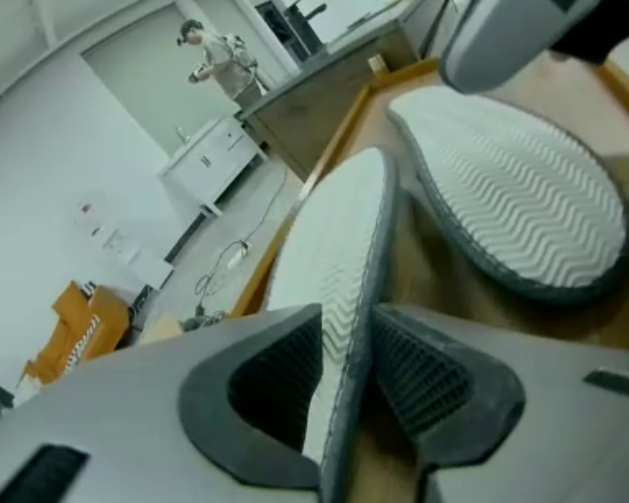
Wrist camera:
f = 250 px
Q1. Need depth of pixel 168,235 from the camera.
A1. 2.74 m

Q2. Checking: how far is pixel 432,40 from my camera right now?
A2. 0.33 m

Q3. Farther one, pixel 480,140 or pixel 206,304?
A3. pixel 206,304

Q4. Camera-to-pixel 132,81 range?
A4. 2.16 m

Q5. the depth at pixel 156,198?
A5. 2.58 m

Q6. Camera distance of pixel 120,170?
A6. 2.27 m

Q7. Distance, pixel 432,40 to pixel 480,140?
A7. 0.40 m

